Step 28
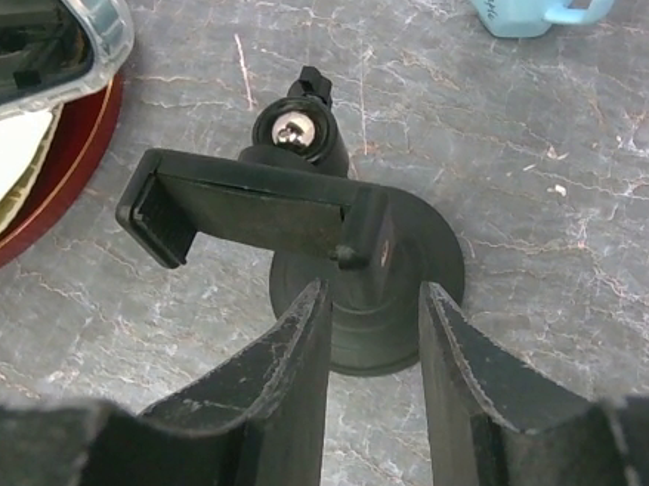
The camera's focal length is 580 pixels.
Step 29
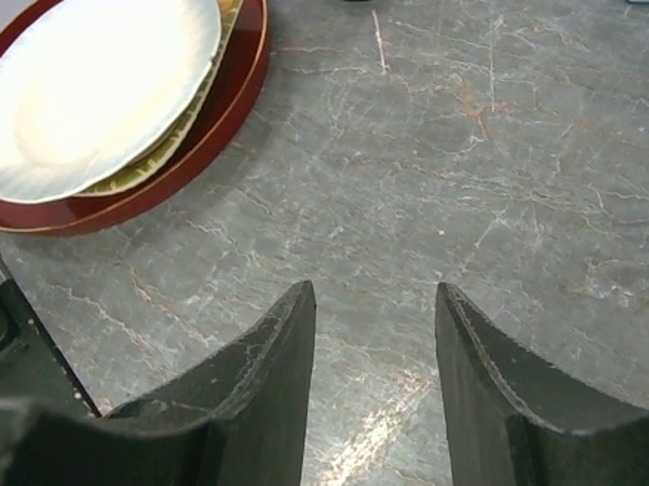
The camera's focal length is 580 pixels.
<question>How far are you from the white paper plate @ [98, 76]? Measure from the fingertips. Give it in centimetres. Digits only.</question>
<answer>39.5</answer>
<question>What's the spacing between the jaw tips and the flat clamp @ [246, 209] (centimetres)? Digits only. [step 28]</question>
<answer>4.5</answer>
